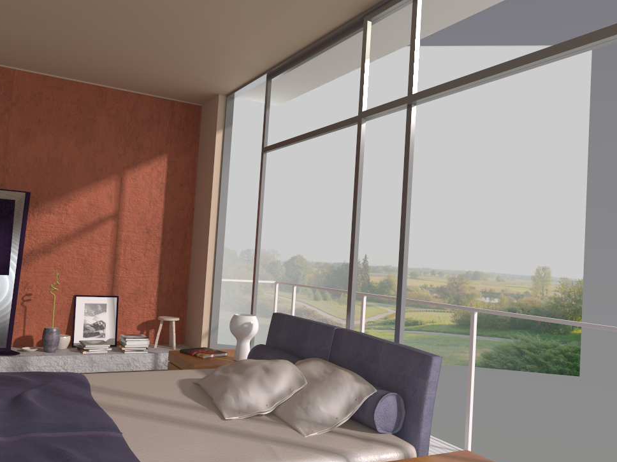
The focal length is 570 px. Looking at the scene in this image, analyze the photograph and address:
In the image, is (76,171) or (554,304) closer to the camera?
(76,171)

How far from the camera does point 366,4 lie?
3.96 m

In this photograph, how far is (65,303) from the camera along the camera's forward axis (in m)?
6.06

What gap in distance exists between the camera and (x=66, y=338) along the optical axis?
230 inches

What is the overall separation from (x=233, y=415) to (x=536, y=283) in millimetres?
21077

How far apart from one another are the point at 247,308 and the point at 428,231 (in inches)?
317

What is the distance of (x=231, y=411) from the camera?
274cm

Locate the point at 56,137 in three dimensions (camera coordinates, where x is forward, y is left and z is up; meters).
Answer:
(6.05, 2.70, 1.00)

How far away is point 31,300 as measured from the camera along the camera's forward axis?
5897 millimetres

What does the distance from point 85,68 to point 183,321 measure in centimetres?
300

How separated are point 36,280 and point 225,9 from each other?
141 inches

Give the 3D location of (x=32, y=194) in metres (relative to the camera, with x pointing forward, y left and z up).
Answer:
(5.92, 2.90, 0.38)

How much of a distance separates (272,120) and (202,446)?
22317 mm

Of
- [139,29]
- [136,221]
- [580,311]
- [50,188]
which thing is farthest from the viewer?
[580,311]

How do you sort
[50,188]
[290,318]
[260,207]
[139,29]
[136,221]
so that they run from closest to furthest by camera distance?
[290,318], [139,29], [260,207], [50,188], [136,221]

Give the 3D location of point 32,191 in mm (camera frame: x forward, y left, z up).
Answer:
(5920, 2898, 418)

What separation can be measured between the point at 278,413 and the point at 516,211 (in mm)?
20964

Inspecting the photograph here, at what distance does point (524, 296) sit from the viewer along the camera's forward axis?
2171 cm

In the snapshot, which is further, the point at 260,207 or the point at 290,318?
the point at 260,207

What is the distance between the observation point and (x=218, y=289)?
628 centimetres

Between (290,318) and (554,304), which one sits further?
(554,304)

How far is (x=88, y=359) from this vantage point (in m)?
5.62

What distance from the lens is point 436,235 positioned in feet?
73.6
